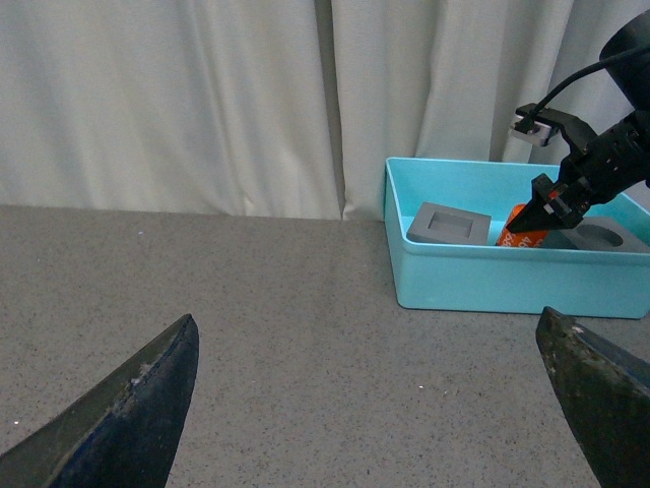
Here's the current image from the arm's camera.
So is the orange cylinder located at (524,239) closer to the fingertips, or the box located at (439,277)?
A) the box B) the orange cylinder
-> A) the box
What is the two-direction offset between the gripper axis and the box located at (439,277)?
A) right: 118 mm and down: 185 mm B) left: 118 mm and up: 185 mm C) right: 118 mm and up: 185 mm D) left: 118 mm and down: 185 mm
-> A) right: 118 mm and down: 185 mm
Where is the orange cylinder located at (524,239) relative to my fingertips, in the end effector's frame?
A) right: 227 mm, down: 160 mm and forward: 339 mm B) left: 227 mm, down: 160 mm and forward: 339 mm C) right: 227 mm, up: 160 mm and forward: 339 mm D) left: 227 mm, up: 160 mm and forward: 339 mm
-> A) right: 227 mm, down: 160 mm and forward: 339 mm
